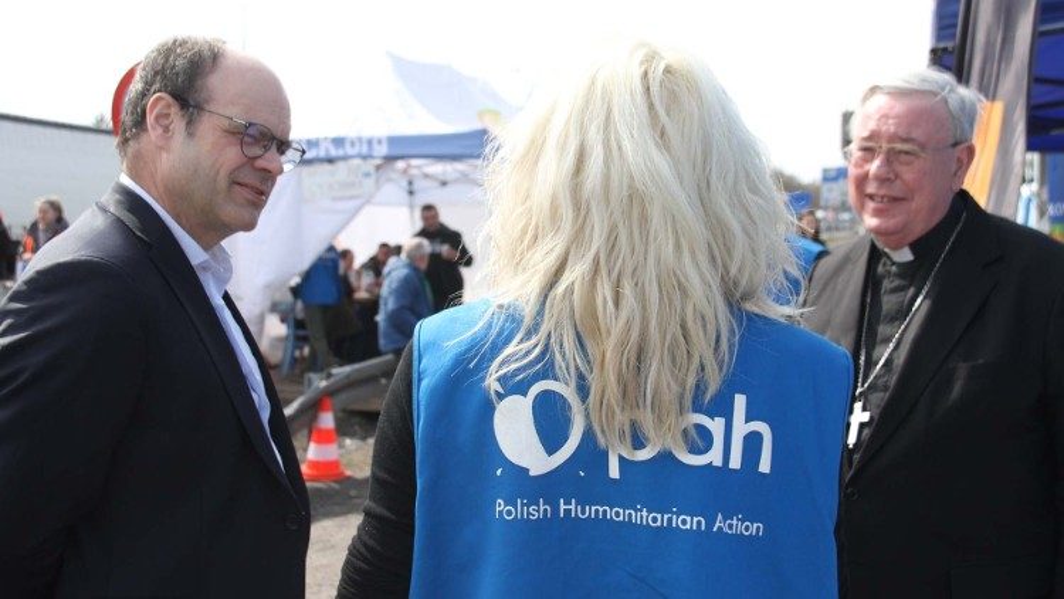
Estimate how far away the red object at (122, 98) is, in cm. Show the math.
Edge pixels: (134, 63), (114, 136)
Physical span: about 21.6 cm
Span in pixels = sqrt((134 - 114)^2 + (136 - 63)^2) = 76 px
Focal length: about 1010 px
Distance from the camera = focal length * physical span / span in pixels = 1010 * 21.6 / 76 = 287.1 cm
